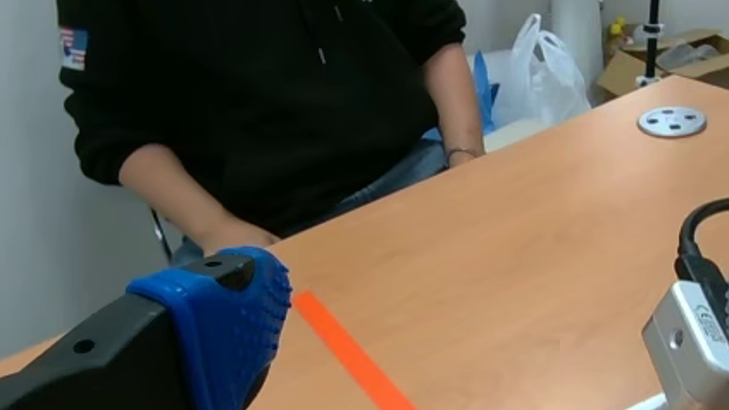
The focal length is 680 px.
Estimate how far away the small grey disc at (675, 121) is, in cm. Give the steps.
True size ≈ 7.4 cm
Opposite edges: (640, 121), (705, 121)
Apparent size = 705 - 640 = 65 px
Depth = focal length * true size / apparent size = 680 * 7.4 / 65 = 77.4 cm
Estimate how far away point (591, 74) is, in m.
2.469
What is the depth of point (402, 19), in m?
0.987
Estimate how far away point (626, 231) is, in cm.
61.9
